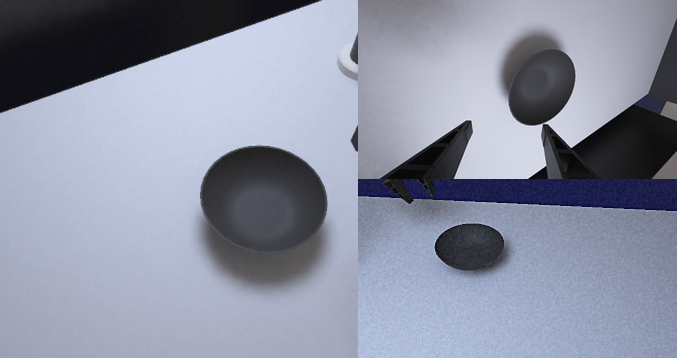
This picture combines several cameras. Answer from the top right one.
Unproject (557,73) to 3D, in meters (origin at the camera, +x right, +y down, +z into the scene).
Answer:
(0.104, -0.042, 0.327)

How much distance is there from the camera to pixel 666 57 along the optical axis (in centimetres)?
62.4

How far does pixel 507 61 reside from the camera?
0.883 feet

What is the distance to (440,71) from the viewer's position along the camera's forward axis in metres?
0.220

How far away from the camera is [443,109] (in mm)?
247

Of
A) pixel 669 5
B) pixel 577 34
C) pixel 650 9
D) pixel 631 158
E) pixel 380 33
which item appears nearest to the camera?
pixel 380 33

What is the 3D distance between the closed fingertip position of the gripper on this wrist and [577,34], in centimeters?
31.8

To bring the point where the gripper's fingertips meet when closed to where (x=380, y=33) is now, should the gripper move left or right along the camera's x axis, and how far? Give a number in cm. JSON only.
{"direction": "left", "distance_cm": 17.5}

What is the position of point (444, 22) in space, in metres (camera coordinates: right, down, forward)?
(-0.115, -0.105, 0.198)

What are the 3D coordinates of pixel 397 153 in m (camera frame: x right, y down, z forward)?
(-0.227, 0.123, 0.239)

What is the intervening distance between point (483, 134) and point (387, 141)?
0.171 meters

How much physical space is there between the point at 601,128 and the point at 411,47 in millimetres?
917

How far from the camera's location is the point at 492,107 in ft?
0.969

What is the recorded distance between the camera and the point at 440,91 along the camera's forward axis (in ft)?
0.761

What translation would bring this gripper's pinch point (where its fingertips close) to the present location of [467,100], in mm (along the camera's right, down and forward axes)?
(-93, -20, 123)

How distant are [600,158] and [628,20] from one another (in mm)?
600

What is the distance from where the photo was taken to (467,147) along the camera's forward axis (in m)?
0.307

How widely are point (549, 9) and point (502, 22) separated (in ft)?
0.365

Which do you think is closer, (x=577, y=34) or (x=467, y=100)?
(x=467, y=100)

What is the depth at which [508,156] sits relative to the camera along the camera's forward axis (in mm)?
387

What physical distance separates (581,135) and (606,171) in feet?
0.660

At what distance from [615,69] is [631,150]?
44.1 centimetres

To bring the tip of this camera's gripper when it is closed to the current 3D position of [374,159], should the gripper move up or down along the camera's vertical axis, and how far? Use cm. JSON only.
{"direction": "down", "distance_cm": 8.3}

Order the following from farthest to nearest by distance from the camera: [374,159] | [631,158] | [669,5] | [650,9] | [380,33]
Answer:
[631,158]
[669,5]
[650,9]
[374,159]
[380,33]

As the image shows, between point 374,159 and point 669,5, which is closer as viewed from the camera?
point 374,159

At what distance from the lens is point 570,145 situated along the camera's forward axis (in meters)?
0.550

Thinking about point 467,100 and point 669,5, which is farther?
point 669,5
